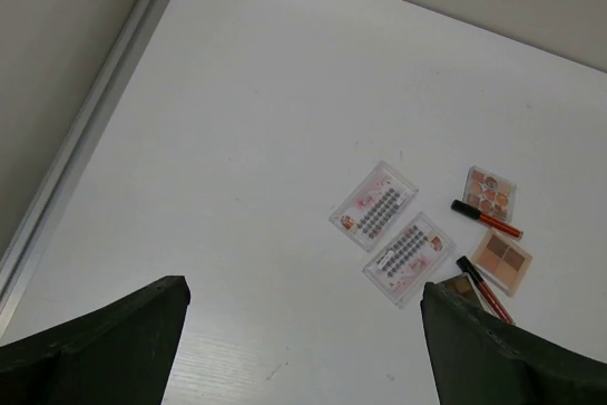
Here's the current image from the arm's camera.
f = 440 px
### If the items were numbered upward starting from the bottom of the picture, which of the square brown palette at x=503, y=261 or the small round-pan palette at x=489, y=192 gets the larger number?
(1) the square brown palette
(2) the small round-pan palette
(2)

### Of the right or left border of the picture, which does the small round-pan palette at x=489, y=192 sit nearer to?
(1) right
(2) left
(1)

